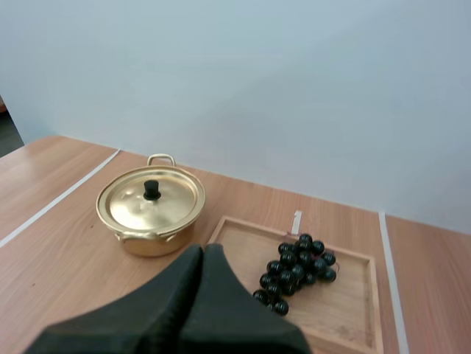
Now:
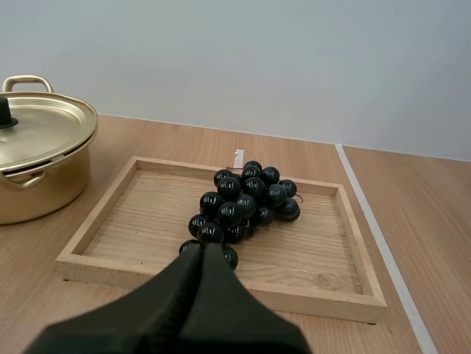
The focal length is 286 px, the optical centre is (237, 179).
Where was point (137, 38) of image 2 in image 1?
[231, 124]
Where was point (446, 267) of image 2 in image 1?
[447, 339]
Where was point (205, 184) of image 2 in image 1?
[270, 242]
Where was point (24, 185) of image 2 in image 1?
[166, 240]
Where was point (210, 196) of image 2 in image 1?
[274, 263]
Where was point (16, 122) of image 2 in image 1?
[160, 195]
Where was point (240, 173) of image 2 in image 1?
[296, 239]
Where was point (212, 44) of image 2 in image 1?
[285, 133]
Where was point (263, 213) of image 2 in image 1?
[308, 277]
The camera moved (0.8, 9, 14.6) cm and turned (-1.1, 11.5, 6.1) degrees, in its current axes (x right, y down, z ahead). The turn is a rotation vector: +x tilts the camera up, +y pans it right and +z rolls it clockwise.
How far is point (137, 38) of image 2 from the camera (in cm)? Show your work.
Same point in image 1: (231, 124)
Lens distortion: small
With the camera's turn undone = (231, 124) rotated by (1.1, -11.5, -6.1) degrees = (166, 121)
Parallax in y = 121 - 38 = 83 px
Pixels from centre = 121 - 179 = -58 px
Depth = (focal length * move down - pixels from centre * move ahead) / parallax = (286 * 9 - (-58) * 14.6) / 83 = (2574 - (-846.8)) / 83 = 3420.8 / 83 = 41.2 cm
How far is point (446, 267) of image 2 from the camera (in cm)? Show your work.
Same point in image 1: (447, 339)
Lens distortion: small
With the camera's turn undone = (447, 339) rotated by (1.1, -11.5, -6.1) degrees = (381, 296)
Parallax in x = 381 - 446 = -65 px
Pixels from centre = 381 - 237 = 144 px
Depth = (focal length * move right - pixels from centre * move ahead) / parallax = (286 * 0.8 - 144 * 14.6) / (-65) = (228.8 - 2102.4) / (-65) = -1873.6 / (-65) = 28.8 cm
